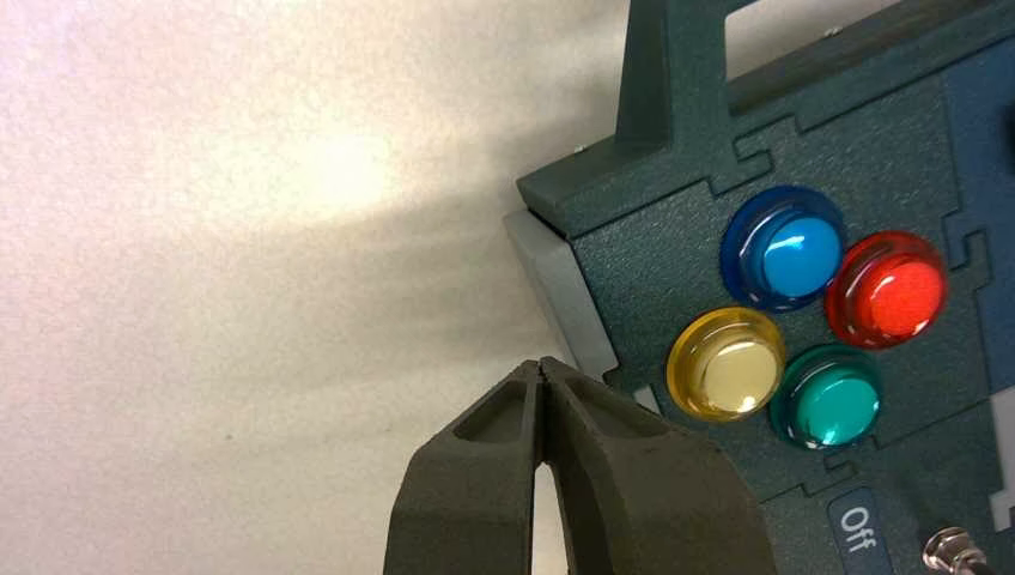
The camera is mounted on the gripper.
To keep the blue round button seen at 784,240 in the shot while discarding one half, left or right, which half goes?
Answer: left
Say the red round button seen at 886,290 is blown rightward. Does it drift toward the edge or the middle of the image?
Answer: the edge
